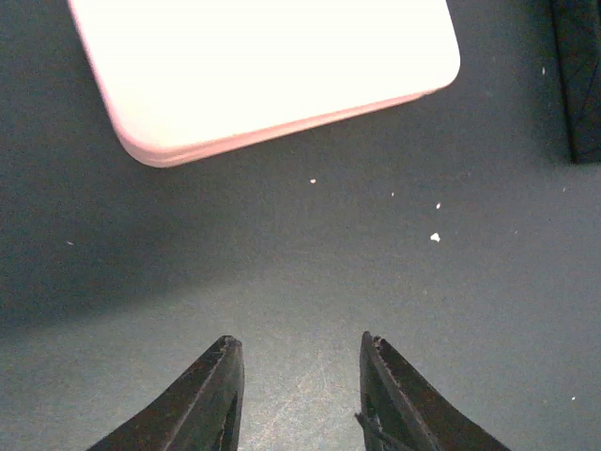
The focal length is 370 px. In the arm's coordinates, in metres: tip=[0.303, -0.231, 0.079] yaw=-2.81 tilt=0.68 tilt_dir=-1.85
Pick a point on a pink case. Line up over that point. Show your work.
Pink case: at (201, 79)
Going straight down, the gripper lands at: (236, 319)
Offset right in the picture ≈ -0.023 m
Offset up in the picture ≈ 0.087 m
Picture right, in the arm's axes = (cos(yaw), sin(yaw)) = (cos(-2.81), sin(-2.81)) = (-0.946, -0.326)
Picture up, in the arm's axes = (-sin(yaw), cos(yaw)) = (0.326, -0.946)
Move = offset right * picture right + offset up * picture up = -0.023 * (-0.946, -0.326) + 0.087 * (0.326, -0.946) = (0.050, -0.075) m
Target = tip + move = (0.303, -0.231) + (0.050, -0.075) = (0.353, -0.306) m
Distance to move = sqrt(0.050^2 + (-0.075)^2) = 0.090 m
Already lined up (within 0.02 m)? 0.090 >= 0.02, so no
